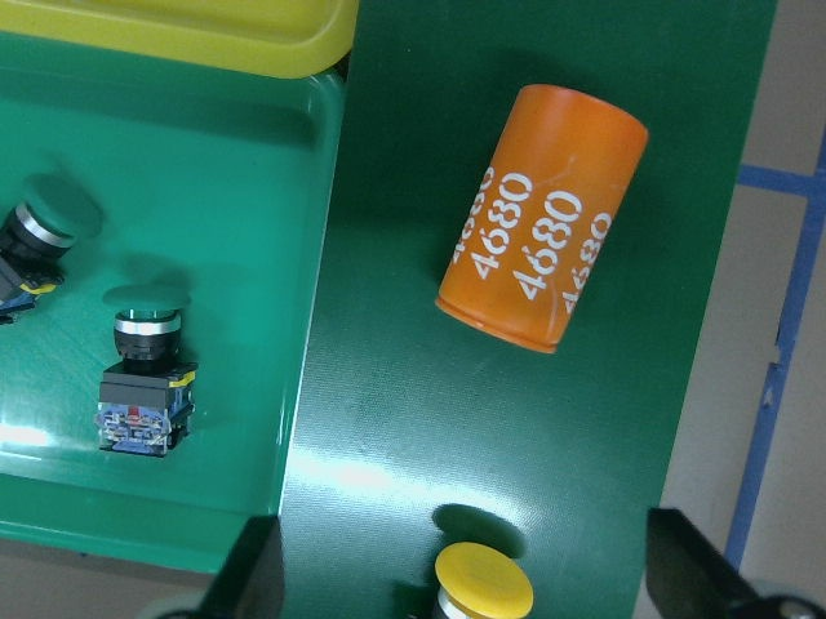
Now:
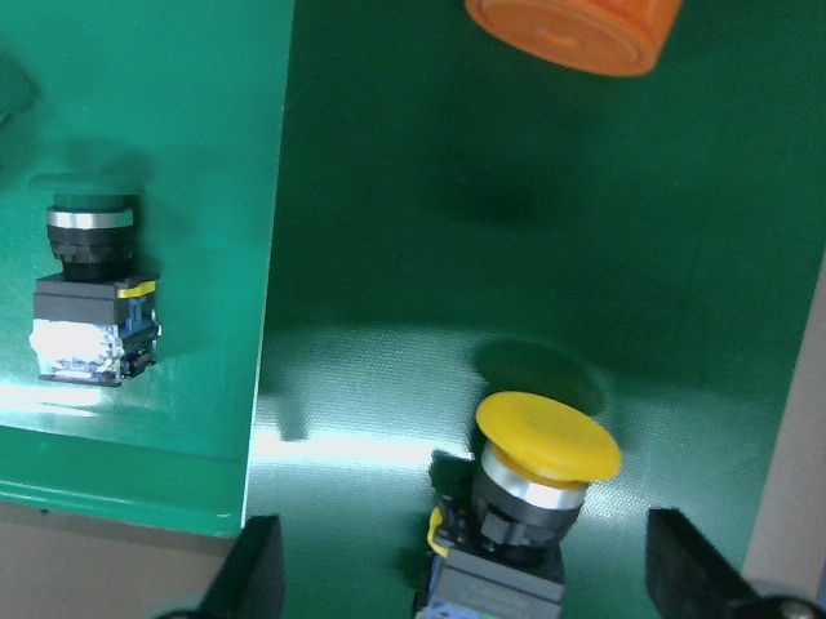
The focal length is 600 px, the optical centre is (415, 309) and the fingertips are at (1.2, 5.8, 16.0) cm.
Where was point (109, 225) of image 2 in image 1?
[163, 331]
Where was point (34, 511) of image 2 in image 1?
[74, 554]
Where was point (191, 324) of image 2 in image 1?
[219, 403]
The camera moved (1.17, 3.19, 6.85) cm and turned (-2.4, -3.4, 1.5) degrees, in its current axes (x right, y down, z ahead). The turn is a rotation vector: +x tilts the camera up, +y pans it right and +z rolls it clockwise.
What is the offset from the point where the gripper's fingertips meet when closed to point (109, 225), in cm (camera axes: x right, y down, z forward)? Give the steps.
Match in image 1: (163, 331)
Lens distortion: small
Without the rotation = (163, 331) rotated by (2.4, 3.4, -1.5) degrees = (204, 312)
Disparity in x = 204 - 109 = 95 px
Pixels from centre = 204 - 415 = -211 px
Depth = (focal length * move right - pixels from centre * move ahead) / disparity = (600 * 1.17 - (-211) * 6.85) / 95 = (702 - (-1445.35)) / 95 = 2147.35 / 95 = 22.6 cm
Right of the camera = (x - centre x) * depth / focal length = (109 - 415) * 22.6 / 600 = -11.5 cm
Down from the camera = (y - centre y) * depth / focal length = (225 - 309) * 22.6 / 600 = -3.2 cm
Offset = (right, down, depth) - fingertips = (-11.5, -3.2, 22.6) - (1.2, 5.8, 16.0) = (-12.7, -9.0, 6.6) cm
Is that point where the fingertips would close? no
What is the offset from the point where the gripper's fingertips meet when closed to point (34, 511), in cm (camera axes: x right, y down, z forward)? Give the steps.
Match in image 1: (74, 554)
Lens distortion: small
Without the rotation = (74, 554) rotated by (2.4, 3.4, -1.5) degrees = (130, 526)
Disparity in x = 130 - 34 = 96 px
Pixels from centre = 130 - 415 = -285 px
Depth = (focal length * move right - pixels from centre * move ahead) / disparity = (600 * 1.17 - (-285) * 6.85) / 96 = (702 - (-1952.25)) / 96 = 2654.25 / 96 = 27.6 cm
Right of the camera = (x - centre x) * depth / focal length = (34 - 415) * 27.6 / 600 = -17.5 cm
Down from the camera = (y - centre y) * depth / focal length = (511 - 309) * 27.6 / 600 = 9.3 cm
Offset = (right, down, depth) - fingertips = (-17.5, 9.3, 27.6) - (1.2, 5.8, 16.0) = (-18.7, 3.5, 11.6) cm
Is that point where the fingertips would close? no
